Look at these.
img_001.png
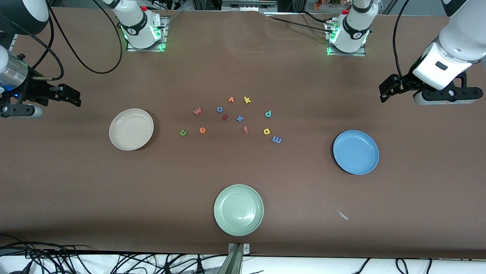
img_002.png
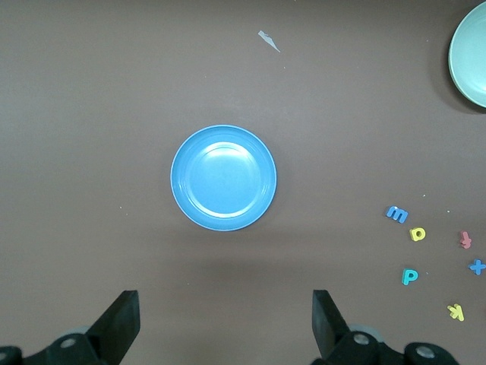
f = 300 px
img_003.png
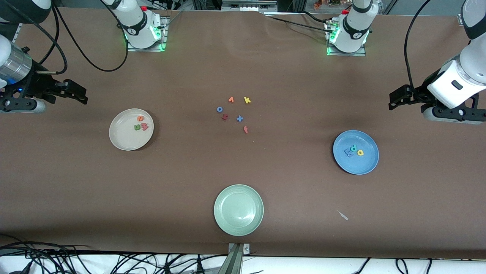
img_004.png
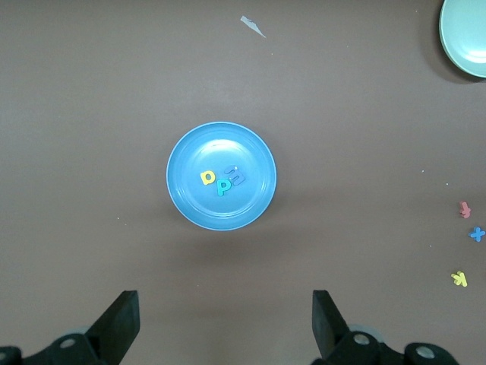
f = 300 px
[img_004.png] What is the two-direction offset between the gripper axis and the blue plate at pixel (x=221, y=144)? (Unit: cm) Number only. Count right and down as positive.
-3.4, -10.4
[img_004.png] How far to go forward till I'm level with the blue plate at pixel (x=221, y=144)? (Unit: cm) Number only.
38.6
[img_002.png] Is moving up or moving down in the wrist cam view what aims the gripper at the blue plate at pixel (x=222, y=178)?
up
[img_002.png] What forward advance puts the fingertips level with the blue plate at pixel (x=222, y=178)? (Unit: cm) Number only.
40.6
